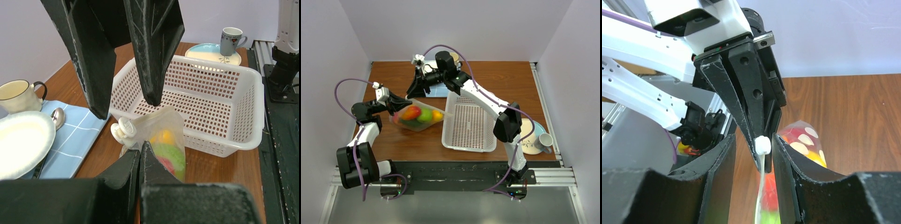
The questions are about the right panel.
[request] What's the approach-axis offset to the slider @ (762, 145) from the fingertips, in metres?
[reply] 0.006 m
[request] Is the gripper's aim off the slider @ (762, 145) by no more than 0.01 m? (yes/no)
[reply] no
